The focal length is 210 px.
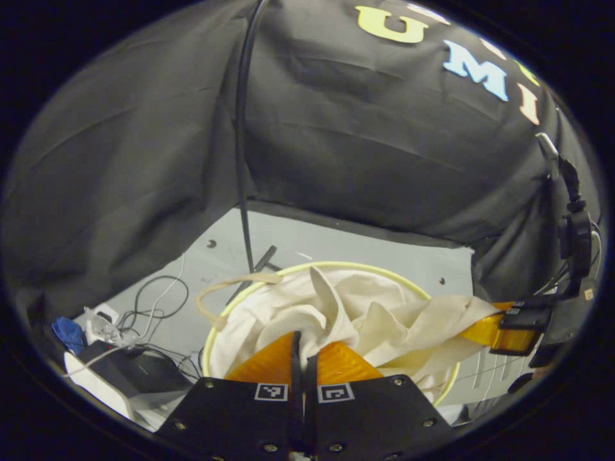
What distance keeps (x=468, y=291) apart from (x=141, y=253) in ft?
5.17

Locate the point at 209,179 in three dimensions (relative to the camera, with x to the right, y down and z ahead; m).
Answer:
(-0.449, -0.269, 0.842)

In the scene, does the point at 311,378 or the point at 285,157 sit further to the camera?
the point at 285,157

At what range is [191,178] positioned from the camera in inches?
29.49

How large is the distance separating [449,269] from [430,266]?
138mm

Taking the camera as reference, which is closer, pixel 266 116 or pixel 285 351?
pixel 285 351

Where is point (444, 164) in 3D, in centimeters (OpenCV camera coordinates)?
(62.5, -33.9, 73.2)

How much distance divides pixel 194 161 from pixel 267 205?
0.51 m

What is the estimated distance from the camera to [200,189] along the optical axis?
821 mm

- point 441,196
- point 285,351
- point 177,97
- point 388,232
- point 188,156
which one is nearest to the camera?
point 285,351

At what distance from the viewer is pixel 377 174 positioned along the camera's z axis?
863 millimetres

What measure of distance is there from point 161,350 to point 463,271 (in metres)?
1.48

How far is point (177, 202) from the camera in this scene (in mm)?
733

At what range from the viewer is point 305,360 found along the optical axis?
9.6 cm

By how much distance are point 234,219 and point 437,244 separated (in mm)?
1169

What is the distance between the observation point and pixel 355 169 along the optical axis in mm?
870

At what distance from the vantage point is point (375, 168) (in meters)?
0.84

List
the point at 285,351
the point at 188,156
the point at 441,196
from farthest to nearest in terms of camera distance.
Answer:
the point at 441,196 → the point at 188,156 → the point at 285,351

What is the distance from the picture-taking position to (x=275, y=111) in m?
0.73

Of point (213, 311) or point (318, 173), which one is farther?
point (318, 173)

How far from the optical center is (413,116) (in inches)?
24.57

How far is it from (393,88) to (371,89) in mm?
91

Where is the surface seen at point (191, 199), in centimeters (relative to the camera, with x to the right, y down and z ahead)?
(-51.2, -15.9, 79.7)
